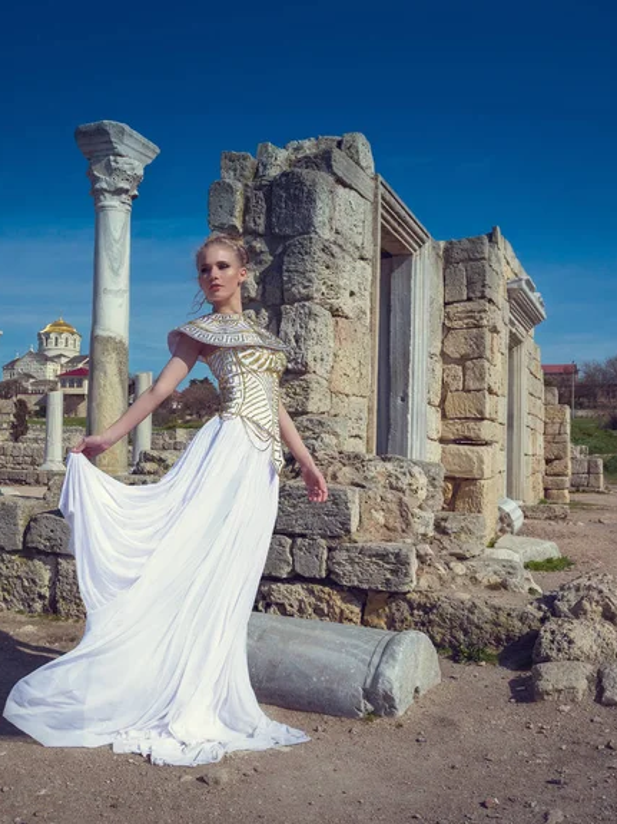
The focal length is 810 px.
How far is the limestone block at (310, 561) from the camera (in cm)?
490.2
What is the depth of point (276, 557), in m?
4.97
